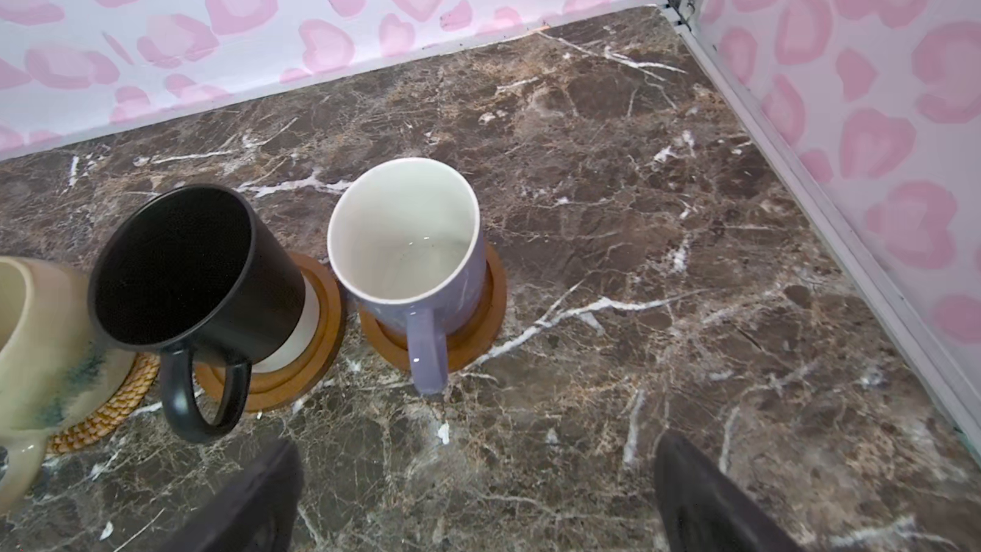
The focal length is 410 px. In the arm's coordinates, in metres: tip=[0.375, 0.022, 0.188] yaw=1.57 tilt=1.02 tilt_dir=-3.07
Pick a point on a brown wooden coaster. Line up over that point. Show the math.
Brown wooden coaster: at (280, 386)
Going straight down, the gripper lands at: (505, 482)
Error right in the picture ~ -0.149 m
Error up in the picture ~ 0.053 m
Picture right, in the arm's axes = (cos(yaw), sin(yaw)) = (cos(1.57), sin(1.57)) = (0.001, 1.000)
Picture up, in the arm's axes = (-sin(yaw), cos(yaw)) = (-1.000, 0.001)
Move = error right * picture right + error up * picture up = -0.149 * (0.001, 1.000) + 0.053 * (-1.000, 0.001) = (-0.053, -0.149) m
Target = tip + move = (0.375, 0.022) + (-0.053, -0.149) = (0.322, -0.127) m
Length of the move = sqrt((-0.053)**2 + (-0.149)**2) = 0.158 m
Lined up to begin with (within 0.02 m)? 0.158 >= 0.02, so no
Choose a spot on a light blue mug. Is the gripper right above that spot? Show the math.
Light blue mug: at (378, 233)
Going straight down, the gripper lands at: (505, 482)
Error right in the picture ~ -0.077 m
Error up in the picture ~ 0.134 m
Picture right, in the arm's axes = (cos(yaw), sin(yaw)) = (cos(1.57), sin(1.57)) = (0.001, 1.000)
Picture up, in the arm's axes = (-sin(yaw), cos(yaw)) = (-1.000, 0.001)
Move = error right * picture right + error up * picture up = -0.077 * (0.001, 1.000) + 0.134 * (-1.000, 0.001) = (-0.134, -0.077) m
Target = tip + move = (0.375, 0.022) + (-0.134, -0.077) = (0.241, -0.055) m
Length of the move = sqrt((-0.134)**2 + (-0.077)**2) = 0.155 m
Lined up (within 0.02 m)? 0.155 >= 0.02, so no
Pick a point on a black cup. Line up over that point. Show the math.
Black cup: at (195, 290)
Going straight down, the gripper lands at: (505, 482)
Error right in the picture ~ -0.198 m
Error up in the picture ~ 0.103 m
Picture right, in the arm's axes = (cos(yaw), sin(yaw)) = (cos(1.57), sin(1.57)) = (0.001, 1.000)
Picture up, in the arm's axes = (-sin(yaw), cos(yaw)) = (-1.000, 0.001)
Move = error right * picture right + error up * picture up = -0.198 * (0.001, 1.000) + 0.103 * (-1.000, 0.001) = (-0.103, -0.198) m
Target = tip + move = (0.375, 0.022) + (-0.103, -0.198) = (0.272, -0.176) m
Length of the move = sqrt((-0.103)**2 + (-0.198)**2) = 0.223 m
Lined up to begin with (within 0.02 m)? 0.223 >= 0.02, so no
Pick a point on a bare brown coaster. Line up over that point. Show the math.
Bare brown coaster: at (77, 437)
Going straight down, the gripper lands at: (505, 482)
Error right in the picture ~ -0.292 m
Error up in the picture ~ 0.027 m
Picture right, in the arm's axes = (cos(yaw), sin(yaw)) = (cos(1.57), sin(1.57)) = (0.001, 1.000)
Picture up, in the arm's axes = (-sin(yaw), cos(yaw)) = (-1.000, 0.001)
Move = error right * picture right + error up * picture up = -0.292 * (0.001, 1.000) + 0.027 * (-1.000, 0.001) = (-0.027, -0.292) m
Target = tip + move = (0.375, 0.022) + (-0.027, -0.292) = (0.348, -0.270) m
Length of the move = sqrt((-0.027)**2 + (-0.292)**2) = 0.293 m
Lined up to begin with (within 0.02 m)? 0.293 >= 0.02, so no
